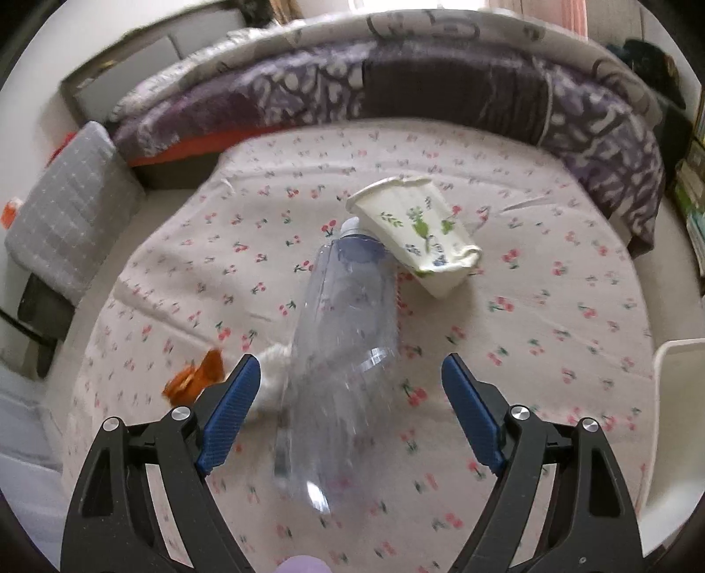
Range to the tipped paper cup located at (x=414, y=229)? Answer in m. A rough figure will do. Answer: About 0.16 m.
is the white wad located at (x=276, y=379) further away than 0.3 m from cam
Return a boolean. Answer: false
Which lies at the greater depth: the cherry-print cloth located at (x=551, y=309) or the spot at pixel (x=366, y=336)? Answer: The cherry-print cloth located at (x=551, y=309) is the farther one.
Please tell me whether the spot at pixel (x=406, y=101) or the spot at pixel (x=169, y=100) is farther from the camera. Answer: The spot at pixel (x=169, y=100) is farther.
